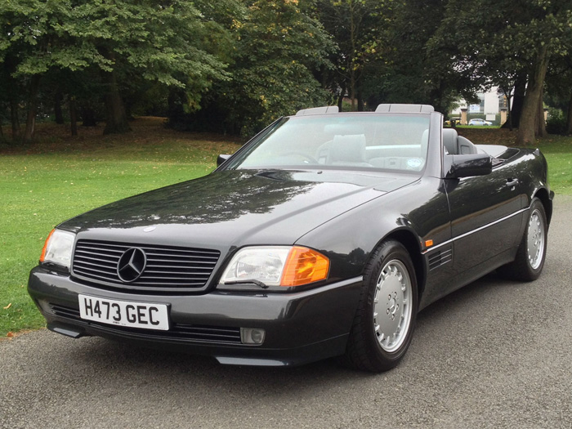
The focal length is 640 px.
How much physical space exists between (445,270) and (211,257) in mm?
1716

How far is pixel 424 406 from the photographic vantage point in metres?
3.00

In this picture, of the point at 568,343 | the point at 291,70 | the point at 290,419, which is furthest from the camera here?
the point at 291,70

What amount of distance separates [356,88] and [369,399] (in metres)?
39.8

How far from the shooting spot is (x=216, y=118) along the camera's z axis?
3869 centimetres

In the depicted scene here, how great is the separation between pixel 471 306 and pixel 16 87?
1143 inches

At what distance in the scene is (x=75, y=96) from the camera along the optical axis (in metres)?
30.8

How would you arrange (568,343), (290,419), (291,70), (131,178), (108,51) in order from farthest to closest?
(291,70) > (108,51) > (131,178) > (568,343) > (290,419)

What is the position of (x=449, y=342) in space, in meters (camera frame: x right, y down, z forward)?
(1.01, 0.80, 3.95)

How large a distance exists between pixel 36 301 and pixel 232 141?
3167 cm

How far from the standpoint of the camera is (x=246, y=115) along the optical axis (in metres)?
33.2

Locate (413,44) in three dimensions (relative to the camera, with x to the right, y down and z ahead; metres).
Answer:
(6.23, -8.33, 31.23)

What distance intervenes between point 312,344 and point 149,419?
0.82 metres

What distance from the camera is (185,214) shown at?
3.38m

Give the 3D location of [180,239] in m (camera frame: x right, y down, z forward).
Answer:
(-0.51, 0.12, 3.08)

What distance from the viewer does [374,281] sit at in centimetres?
326

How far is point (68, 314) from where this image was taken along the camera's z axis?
11.0ft

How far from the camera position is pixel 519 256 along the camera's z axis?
5.30 meters

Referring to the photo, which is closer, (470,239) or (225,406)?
(225,406)

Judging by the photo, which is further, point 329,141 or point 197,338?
point 329,141

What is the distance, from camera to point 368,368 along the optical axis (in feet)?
11.0

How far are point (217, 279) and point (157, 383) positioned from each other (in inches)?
30.3

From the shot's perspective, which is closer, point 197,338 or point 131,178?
point 197,338
